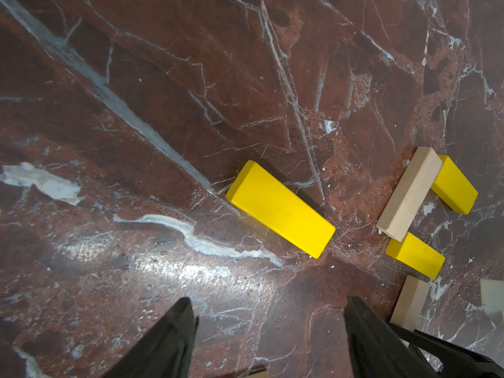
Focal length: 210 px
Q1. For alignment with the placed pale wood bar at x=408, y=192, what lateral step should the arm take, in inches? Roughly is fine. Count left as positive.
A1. -5

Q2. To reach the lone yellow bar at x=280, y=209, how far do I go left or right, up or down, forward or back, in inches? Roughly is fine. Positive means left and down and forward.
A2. 0, 0, 3

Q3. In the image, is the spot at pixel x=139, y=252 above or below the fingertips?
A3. above

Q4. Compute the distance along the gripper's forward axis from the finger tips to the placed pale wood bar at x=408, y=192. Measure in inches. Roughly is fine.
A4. 5

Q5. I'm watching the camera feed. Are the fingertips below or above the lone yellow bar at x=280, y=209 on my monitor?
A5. below

